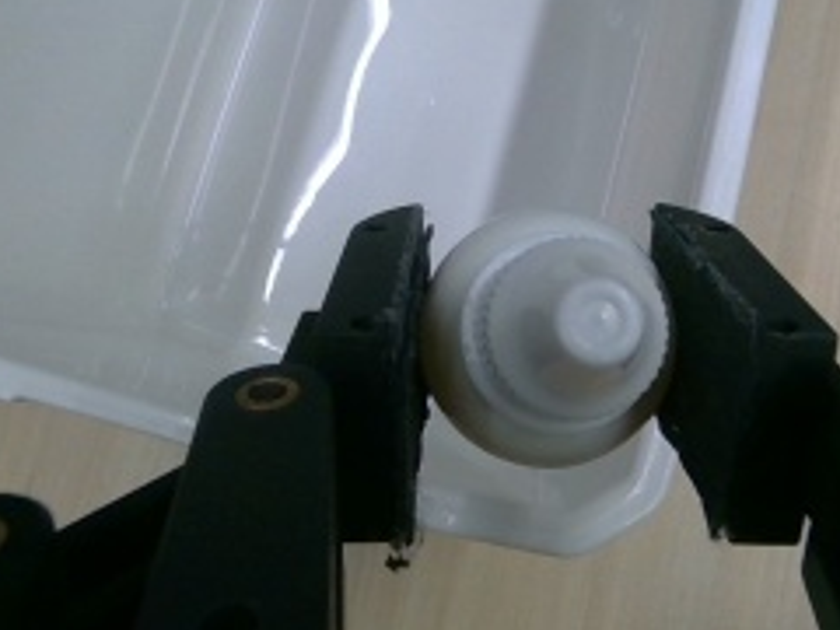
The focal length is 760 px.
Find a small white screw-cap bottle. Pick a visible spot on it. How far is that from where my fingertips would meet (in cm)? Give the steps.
Where the fingertips would meet: pixel (537, 267), depth ≈ 11.4 cm
Small white screw-cap bottle: pixel (554, 341), depth ≈ 8.0 cm
Forward = object depth - fingertip depth = 8.0 - 11.4 = -3.4 cm
Right of the fingertips ≈ -0.1 cm
Down from the fingertips ≈ 0.6 cm
Distance = √(forward² + right² + down²) = √((-3.4)² + (-0.1)² + 0.6²) = 3.5 cm
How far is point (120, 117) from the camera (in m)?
0.245
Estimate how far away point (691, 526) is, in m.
0.254
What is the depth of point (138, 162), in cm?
26.0
